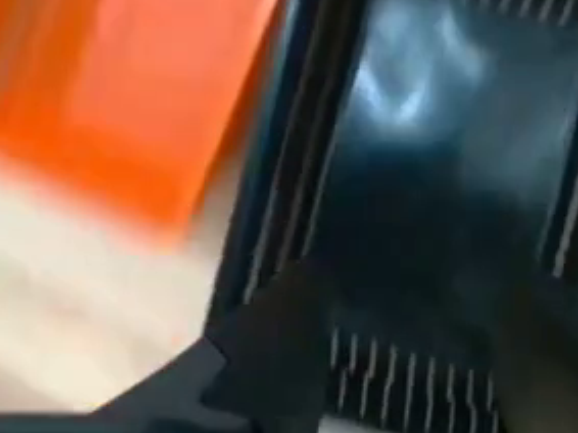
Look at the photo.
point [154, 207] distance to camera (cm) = 21.8
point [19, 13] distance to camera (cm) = 25.0
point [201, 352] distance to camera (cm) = 7.1
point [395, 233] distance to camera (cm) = 25.5
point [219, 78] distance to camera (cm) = 25.6
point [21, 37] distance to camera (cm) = 25.6
